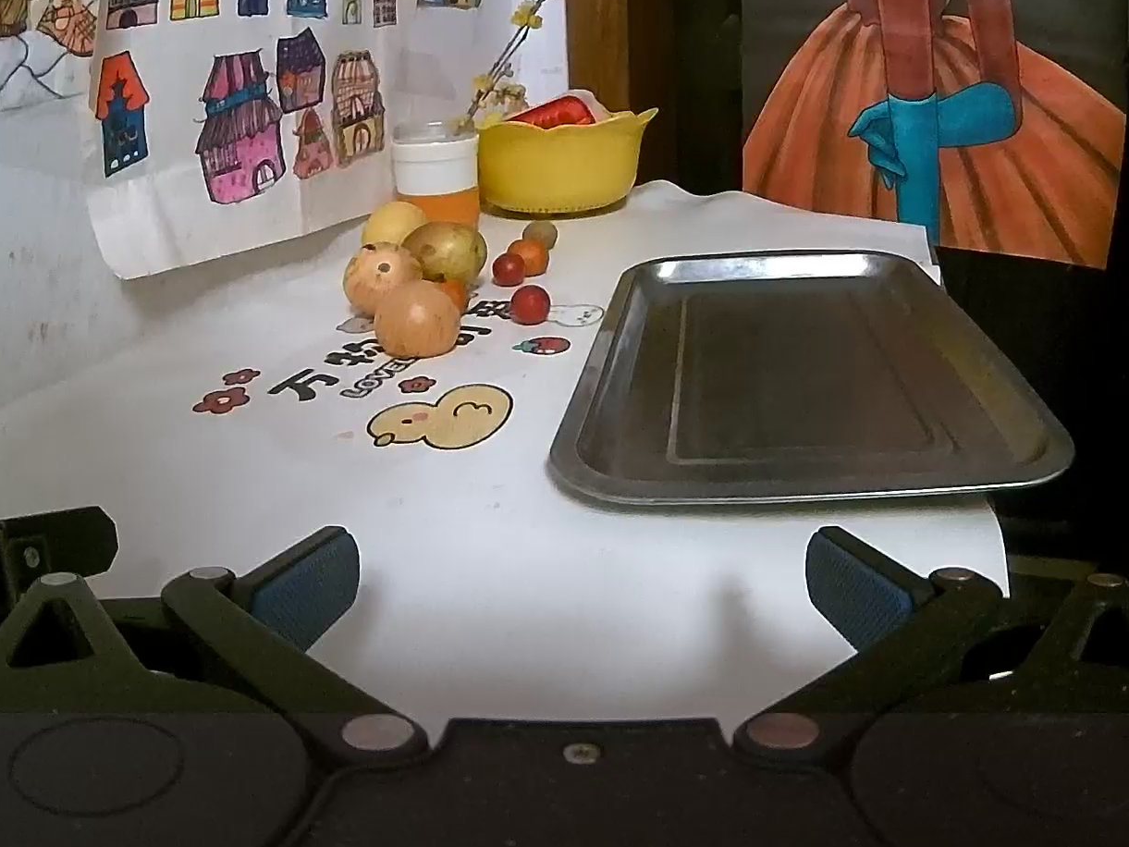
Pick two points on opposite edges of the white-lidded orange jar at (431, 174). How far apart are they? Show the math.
Physical size ≈ 7.7 cm
Endpoints: (395, 176), (477, 173)
Size in pixels = √((477 - 395)² + (176 - 173)²) = 82 px
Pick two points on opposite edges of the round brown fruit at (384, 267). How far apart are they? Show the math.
Physical size ≈ 4.8 cm
Endpoints: (348, 297), (406, 250)
Size in pixels = √((406 - 348)² + (297 - 250)²) = 75 px
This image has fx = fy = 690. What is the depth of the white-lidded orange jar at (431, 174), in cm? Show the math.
Distance = focal length · physical size / size in pixels = 690 · 7.7 / 82 = 64.8 cm
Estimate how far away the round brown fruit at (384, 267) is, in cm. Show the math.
Distance = focal length · physical size / size in pixels = 690 · 4.8 / 75 = 44.2 cm
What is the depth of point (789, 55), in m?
0.896
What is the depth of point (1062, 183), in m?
0.813
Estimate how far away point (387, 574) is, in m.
0.214
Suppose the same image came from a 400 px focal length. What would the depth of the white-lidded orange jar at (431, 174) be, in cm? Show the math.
Distance = focal length · physical size / size in pixels = 400 · 7.7 / 82 = 37.6 cm
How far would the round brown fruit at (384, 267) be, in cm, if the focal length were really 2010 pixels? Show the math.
Distance = focal length · physical size / size in pixels = 2010 · 4.8 / 75 = 128.6 cm
